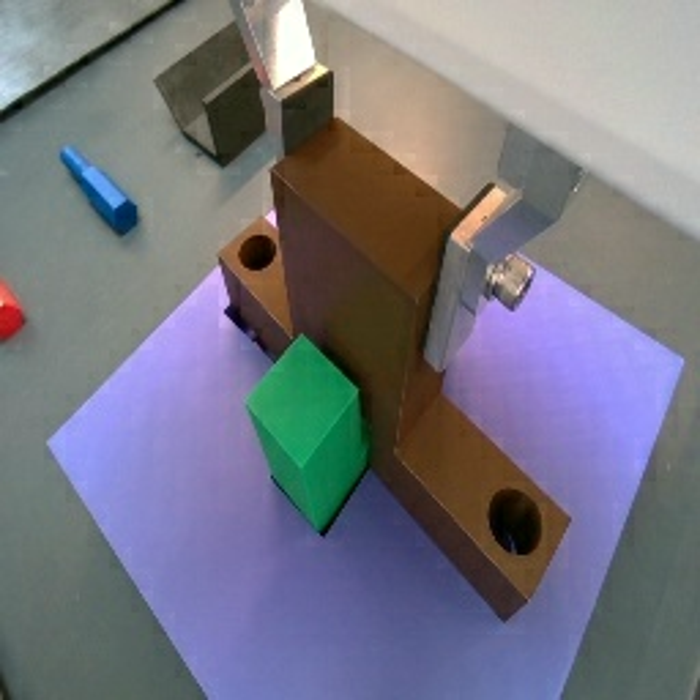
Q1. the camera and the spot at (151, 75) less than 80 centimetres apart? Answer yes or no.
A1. yes

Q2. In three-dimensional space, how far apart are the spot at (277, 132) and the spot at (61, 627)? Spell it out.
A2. twenty-two centimetres

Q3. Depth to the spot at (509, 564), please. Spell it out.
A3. sixteen centimetres

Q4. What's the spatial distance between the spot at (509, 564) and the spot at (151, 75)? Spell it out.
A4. forty-nine centimetres

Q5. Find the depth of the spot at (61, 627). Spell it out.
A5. twenty-three centimetres

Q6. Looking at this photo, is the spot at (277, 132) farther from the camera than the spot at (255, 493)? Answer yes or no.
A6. no

